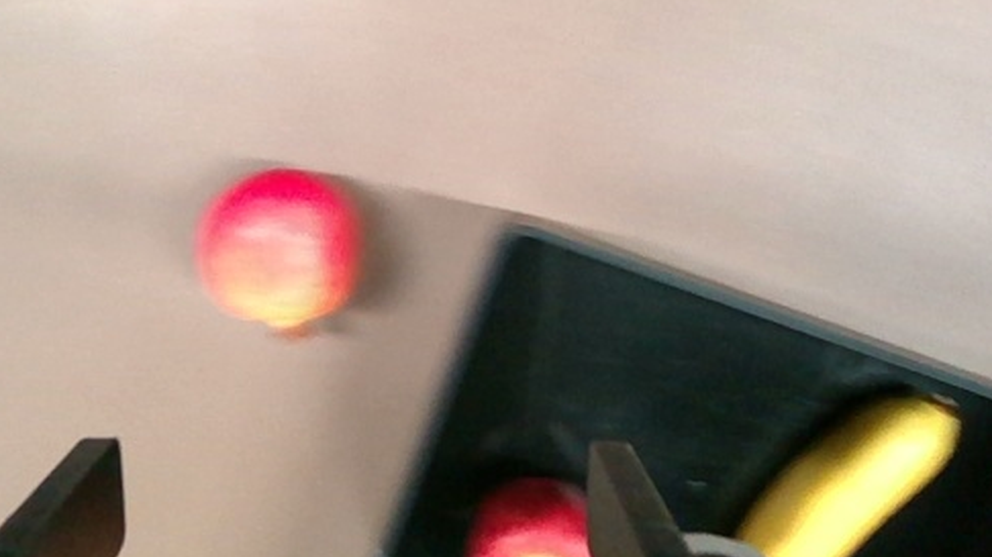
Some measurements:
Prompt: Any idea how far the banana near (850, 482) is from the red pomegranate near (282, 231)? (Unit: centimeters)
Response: about 30.7 centimeters

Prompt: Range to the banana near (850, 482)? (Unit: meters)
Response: about 0.391 meters

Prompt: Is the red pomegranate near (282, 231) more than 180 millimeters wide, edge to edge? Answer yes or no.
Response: no

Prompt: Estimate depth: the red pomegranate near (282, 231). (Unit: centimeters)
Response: about 36.8 centimeters

